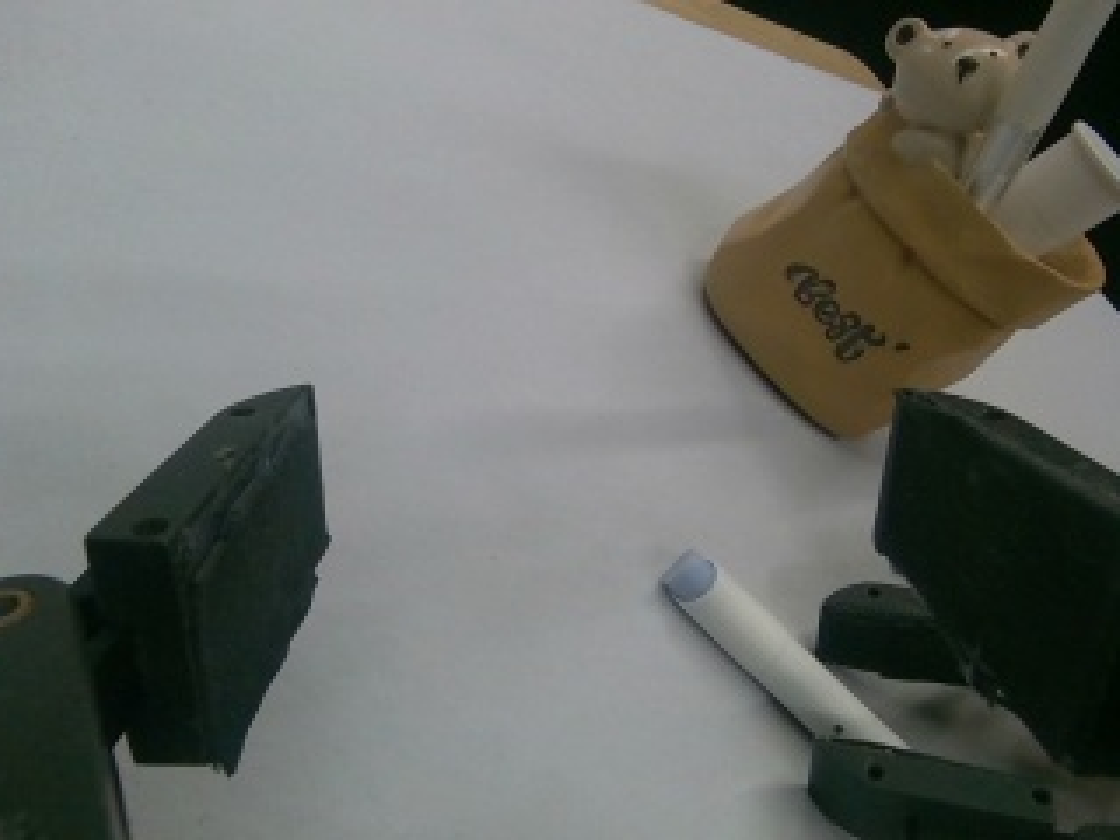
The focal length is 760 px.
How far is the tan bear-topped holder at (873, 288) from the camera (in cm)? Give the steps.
True size: about 7.1 cm
Opposite edges: (817, 171), (972, 370)
Size in pixels = sqrt((972 - 817)^2 + (370 - 171)^2) = 252 px
Depth = focal length * true size / size in pixels = 760 * 7.1 / 252 = 21.4 cm
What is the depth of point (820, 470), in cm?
23.0
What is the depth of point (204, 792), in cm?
10.8
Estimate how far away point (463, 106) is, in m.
0.251
